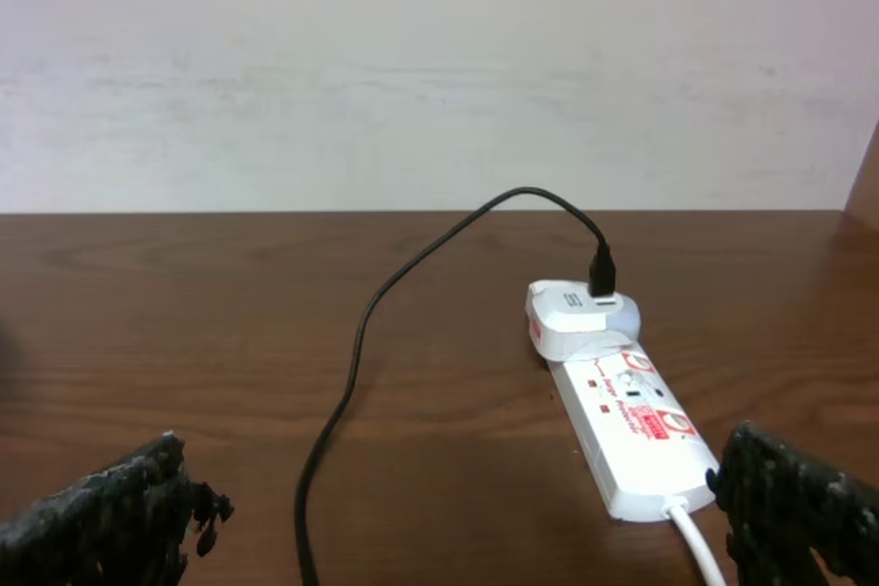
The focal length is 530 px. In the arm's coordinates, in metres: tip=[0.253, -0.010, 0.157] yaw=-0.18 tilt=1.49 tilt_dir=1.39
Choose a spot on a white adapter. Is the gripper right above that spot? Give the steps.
White adapter: at (650, 458)
Going straight down, the gripper lands: below the picture
Gap right in the picture ≈ 0.112 m
Gap up in the picture ≈ 0.138 m
Picture right, in the arm's axes = (cos(yaw), sin(yaw)) = (cos(-0.18), sin(-0.18)) = (0.984, -0.179)
Picture up, in the arm's axes = (-sin(yaw), cos(yaw)) = (0.179, 0.984)
Move = gap right * picture right + gap up * picture up = 0.112 * (0.984, -0.179) + 0.138 * (0.179, 0.984) = (0.135, 0.116) m
New position = tip + move = (0.253, -0.010) + (0.135, 0.116) = (0.388, 0.106) m
Length of the move = sqrt(0.135^2 + 0.116^2) = 0.178 m
Lined up (within 0.02 m)? 0.178 >= 0.02, so no
